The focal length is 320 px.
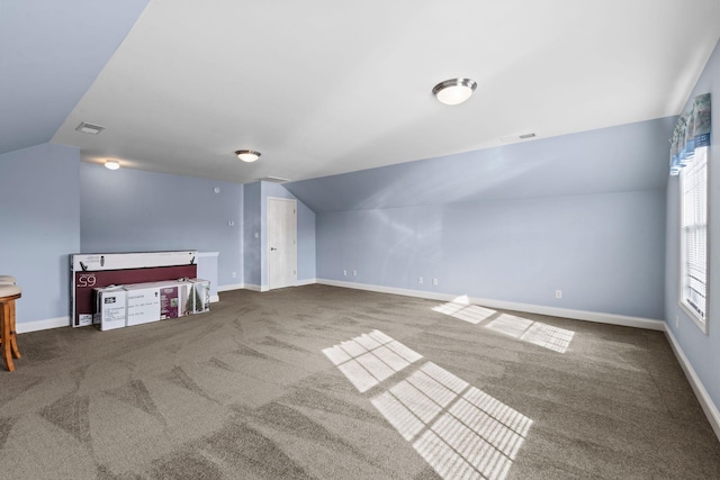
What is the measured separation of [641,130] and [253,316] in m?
5.59

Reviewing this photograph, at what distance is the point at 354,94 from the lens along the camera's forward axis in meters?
2.93

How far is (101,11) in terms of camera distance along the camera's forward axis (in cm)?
172

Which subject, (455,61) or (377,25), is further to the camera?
(455,61)

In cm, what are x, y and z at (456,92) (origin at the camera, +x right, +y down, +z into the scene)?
(81, -124, 274)

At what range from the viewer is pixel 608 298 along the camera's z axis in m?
4.73

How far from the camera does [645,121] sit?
356 cm

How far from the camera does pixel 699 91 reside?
2.59m

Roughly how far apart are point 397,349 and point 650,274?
372 centimetres

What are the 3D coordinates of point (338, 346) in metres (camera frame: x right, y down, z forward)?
(-0.25, 1.22, 3.71)

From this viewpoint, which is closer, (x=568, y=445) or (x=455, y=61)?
(x=568, y=445)

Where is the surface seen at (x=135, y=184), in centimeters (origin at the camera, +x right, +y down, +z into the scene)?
(-416, -102, 601)

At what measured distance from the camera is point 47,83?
2510mm

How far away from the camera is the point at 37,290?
4316 mm

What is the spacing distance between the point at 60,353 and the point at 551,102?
563 centimetres

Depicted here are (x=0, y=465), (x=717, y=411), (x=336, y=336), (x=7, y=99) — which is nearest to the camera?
(x=0, y=465)

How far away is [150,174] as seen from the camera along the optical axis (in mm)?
6188

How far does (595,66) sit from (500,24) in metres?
1.05

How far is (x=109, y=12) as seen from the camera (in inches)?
69.0

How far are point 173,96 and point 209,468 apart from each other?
9.66 ft

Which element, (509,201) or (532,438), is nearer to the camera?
(532,438)

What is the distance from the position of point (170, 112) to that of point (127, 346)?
264 cm

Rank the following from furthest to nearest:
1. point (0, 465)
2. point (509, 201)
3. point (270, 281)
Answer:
1. point (270, 281)
2. point (509, 201)
3. point (0, 465)
